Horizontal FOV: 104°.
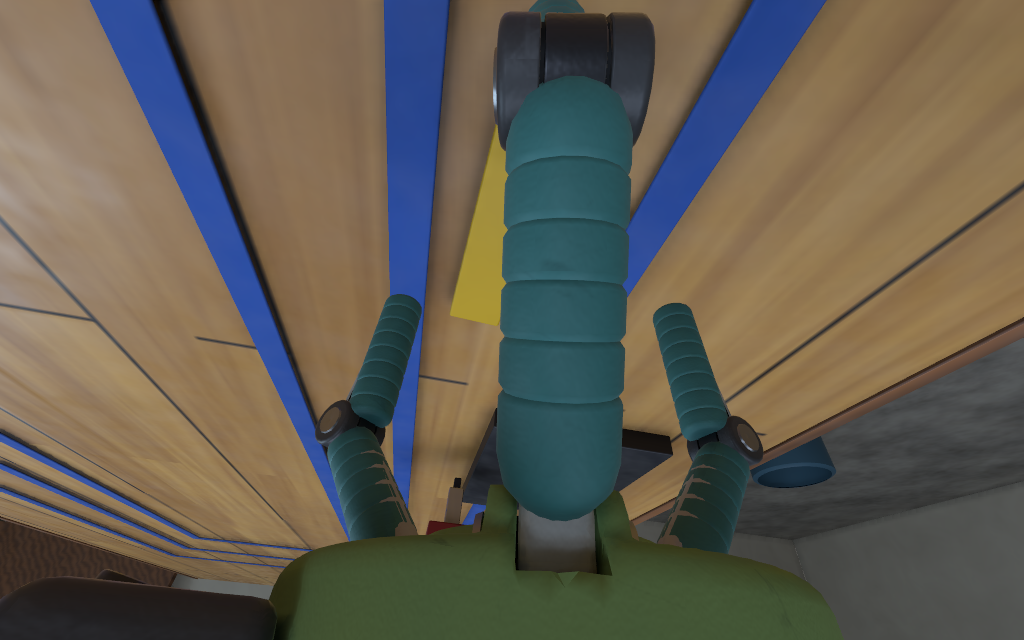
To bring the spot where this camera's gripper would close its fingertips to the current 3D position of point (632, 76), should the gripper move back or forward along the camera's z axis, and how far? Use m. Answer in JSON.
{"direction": "back", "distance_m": 0.089}

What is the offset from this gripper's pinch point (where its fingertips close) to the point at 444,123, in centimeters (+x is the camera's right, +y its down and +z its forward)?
(-4.6, -8.3, 8.7)

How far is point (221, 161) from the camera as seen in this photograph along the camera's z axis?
0.242 m

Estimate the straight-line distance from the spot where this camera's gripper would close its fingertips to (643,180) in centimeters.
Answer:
13.8

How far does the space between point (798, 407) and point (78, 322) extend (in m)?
0.728

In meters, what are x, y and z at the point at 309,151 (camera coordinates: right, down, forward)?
(-0.118, -0.099, 0.233)

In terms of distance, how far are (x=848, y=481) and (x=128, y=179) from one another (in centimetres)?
384.2

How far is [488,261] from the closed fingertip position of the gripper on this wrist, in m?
0.141

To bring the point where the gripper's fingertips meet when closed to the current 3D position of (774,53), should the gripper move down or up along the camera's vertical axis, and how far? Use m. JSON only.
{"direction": "up", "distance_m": 0.094}

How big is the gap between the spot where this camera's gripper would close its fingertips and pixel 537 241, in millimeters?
91

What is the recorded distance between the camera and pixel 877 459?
2.490m

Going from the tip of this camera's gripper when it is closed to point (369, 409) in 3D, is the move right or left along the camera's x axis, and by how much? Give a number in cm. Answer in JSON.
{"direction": "left", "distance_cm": 5.1}

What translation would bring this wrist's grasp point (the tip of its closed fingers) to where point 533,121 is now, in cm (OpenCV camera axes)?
(-0.7, 0.4, -8.9)

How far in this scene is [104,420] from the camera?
0.575 meters

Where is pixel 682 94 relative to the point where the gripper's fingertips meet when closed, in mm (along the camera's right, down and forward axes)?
(75, -88, 68)

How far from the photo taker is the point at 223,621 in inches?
1.47

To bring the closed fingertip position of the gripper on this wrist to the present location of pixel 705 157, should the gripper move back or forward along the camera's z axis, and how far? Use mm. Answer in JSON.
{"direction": "forward", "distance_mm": 85}

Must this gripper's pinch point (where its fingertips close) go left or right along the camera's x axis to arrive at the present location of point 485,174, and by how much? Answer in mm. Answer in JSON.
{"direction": "left", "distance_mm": 24}

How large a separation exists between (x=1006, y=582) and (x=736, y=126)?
4.295 metres

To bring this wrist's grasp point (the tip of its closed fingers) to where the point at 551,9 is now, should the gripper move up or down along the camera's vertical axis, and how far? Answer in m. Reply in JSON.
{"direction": "up", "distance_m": 0.030}
